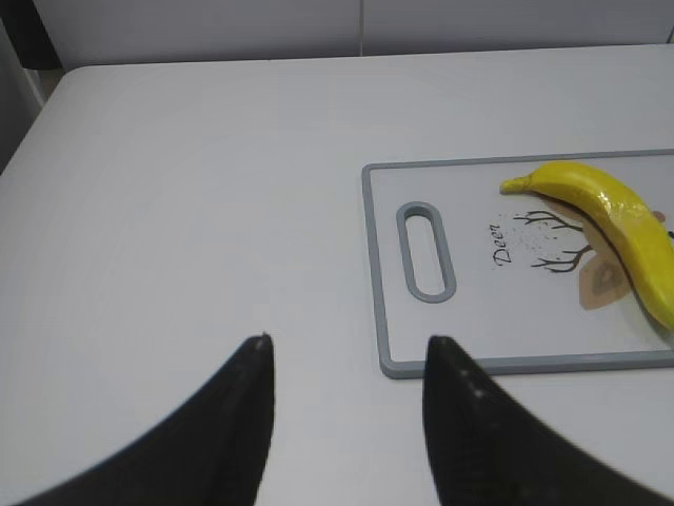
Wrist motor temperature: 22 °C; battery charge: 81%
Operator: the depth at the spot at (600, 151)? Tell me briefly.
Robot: Looks like 52.6 cm.
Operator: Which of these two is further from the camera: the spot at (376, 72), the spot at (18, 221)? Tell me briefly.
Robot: Looks like the spot at (376, 72).
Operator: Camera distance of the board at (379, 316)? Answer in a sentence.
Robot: The board at (379, 316) sits about 40.3 cm away.
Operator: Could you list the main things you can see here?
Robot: Cutting board, banana, white table, gripper fingers
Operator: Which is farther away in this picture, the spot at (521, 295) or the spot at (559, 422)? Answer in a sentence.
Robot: The spot at (521, 295) lies farther out.
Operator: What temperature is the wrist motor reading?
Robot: 22 °C
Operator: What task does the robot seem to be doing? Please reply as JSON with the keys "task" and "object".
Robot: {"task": "picking up or placing an object on a cutting board", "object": "banana"}
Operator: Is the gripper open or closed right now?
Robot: Open
